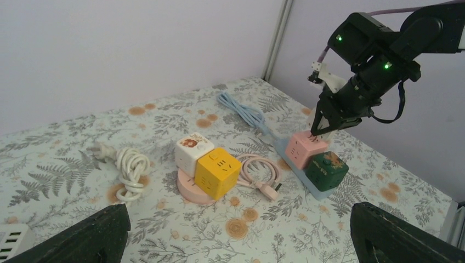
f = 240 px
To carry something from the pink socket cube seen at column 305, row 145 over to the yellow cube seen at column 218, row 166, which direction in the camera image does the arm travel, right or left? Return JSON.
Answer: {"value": "left"}
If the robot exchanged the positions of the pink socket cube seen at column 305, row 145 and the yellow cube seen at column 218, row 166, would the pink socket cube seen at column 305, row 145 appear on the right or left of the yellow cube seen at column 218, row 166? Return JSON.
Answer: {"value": "left"}
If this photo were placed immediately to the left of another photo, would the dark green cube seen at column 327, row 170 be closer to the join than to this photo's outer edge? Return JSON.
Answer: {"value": "yes"}
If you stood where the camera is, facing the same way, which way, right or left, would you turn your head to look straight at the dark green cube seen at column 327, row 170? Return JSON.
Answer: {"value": "right"}
